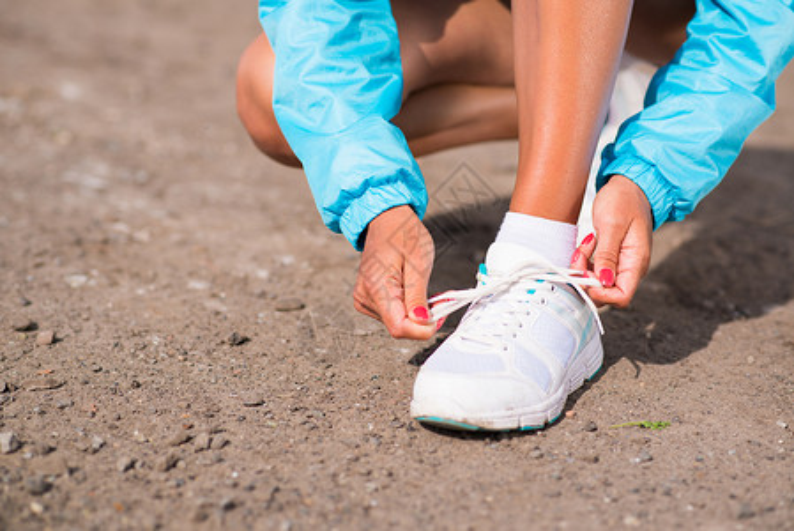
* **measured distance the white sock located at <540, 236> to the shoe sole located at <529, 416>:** 0.16 m.
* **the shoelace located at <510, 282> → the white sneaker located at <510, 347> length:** 0.06 m.
